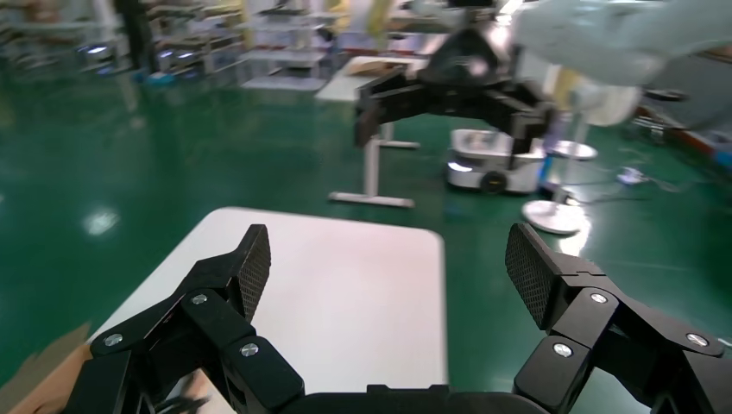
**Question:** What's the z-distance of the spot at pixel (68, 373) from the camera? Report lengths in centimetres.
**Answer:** 53.2 cm

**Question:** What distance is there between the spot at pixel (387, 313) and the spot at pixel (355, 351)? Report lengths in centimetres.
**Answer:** 10.6 cm

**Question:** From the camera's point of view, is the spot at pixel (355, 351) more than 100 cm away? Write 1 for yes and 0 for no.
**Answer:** 0

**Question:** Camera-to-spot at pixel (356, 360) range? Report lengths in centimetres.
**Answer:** 61.9 cm

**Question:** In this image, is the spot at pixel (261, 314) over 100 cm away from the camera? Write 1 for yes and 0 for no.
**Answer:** 0

